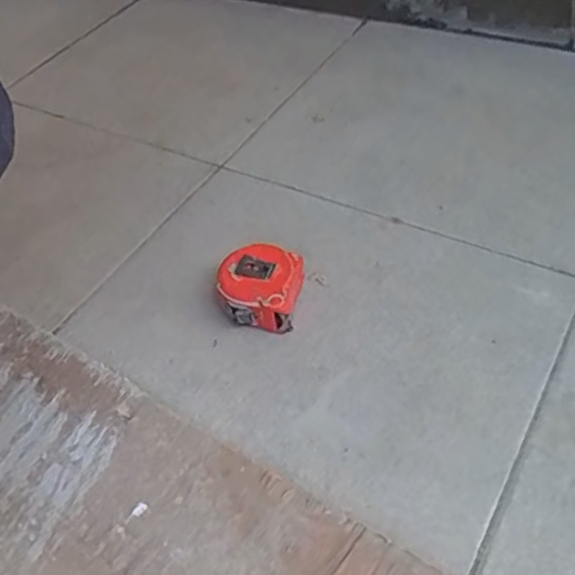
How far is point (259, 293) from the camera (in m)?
0.546
